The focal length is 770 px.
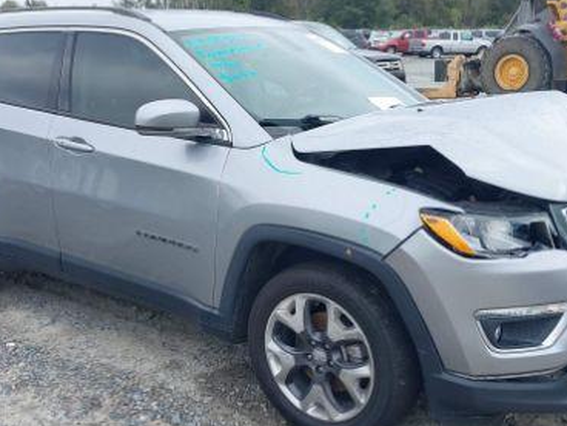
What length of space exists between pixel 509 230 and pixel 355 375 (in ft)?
2.72

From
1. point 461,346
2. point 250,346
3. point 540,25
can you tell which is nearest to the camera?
point 461,346

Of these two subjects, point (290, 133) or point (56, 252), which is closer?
point (290, 133)

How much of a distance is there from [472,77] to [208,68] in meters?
13.4

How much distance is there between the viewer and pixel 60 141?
400cm

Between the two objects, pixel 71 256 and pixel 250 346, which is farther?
pixel 71 256

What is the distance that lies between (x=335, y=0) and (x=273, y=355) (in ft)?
216

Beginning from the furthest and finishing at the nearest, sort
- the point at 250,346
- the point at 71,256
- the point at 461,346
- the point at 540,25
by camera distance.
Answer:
the point at 540,25
the point at 71,256
the point at 250,346
the point at 461,346

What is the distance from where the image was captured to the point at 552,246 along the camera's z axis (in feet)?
9.66

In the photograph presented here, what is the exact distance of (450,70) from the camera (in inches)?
652

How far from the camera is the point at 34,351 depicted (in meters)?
4.23

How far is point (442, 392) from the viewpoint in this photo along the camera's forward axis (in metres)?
2.94

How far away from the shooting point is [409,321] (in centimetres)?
295

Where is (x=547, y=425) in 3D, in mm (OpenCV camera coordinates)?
(1148, 924, 3447)

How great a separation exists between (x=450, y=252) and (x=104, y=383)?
1953 mm

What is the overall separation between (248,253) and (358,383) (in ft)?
2.33

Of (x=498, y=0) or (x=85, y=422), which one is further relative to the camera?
(x=498, y=0)

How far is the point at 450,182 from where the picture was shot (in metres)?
3.20

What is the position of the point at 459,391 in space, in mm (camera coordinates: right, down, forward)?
(650, 659, 2907)

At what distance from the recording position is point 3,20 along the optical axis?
15.2 ft

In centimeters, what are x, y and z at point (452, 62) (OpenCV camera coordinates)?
(354, -316, 1664)

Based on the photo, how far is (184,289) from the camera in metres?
3.65

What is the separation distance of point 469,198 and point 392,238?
0.42 metres
